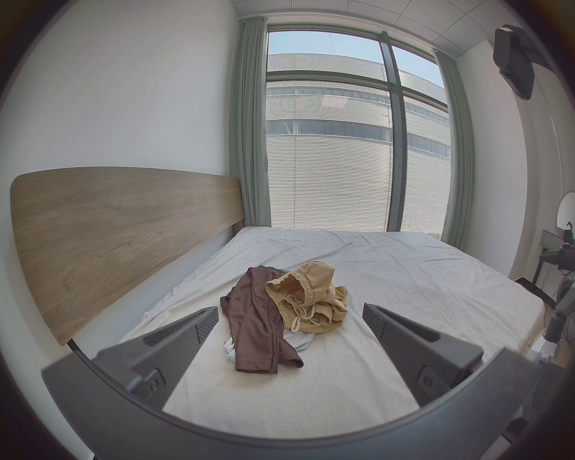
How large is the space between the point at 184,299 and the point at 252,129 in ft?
4.562

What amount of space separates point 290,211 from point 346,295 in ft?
3.708

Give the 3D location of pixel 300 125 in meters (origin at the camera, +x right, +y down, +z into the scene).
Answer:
(0.141, -1.052, 1.391)

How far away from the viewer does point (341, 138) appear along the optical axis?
1.396 m

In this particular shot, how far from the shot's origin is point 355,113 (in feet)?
4.330

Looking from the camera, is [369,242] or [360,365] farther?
[369,242]

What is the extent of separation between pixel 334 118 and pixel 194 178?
1.453 m

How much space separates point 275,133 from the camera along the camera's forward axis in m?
1.421

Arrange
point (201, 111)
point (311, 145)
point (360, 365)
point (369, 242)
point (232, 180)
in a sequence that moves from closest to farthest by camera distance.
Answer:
point (360, 365), point (201, 111), point (369, 242), point (232, 180), point (311, 145)

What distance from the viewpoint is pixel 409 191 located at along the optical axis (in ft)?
4.524

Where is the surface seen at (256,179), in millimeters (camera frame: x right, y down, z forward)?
(-279, -462, 1364)

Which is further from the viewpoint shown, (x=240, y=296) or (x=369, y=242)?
(x=369, y=242)

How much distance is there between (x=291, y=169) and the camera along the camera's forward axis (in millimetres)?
1492

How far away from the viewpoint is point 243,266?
75.3 cm

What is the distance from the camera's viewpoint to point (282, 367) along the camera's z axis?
0.948 feet

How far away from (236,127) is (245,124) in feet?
0.329

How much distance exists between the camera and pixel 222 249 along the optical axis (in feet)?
3.253

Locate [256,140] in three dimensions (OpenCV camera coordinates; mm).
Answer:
(-269, -795, 1260)

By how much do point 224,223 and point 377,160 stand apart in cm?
161.0

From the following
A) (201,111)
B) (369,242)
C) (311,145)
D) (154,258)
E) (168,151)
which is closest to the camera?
(154,258)

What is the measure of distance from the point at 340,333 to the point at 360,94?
209.3 cm

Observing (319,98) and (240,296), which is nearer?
(240,296)

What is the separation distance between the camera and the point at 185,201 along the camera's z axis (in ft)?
2.196
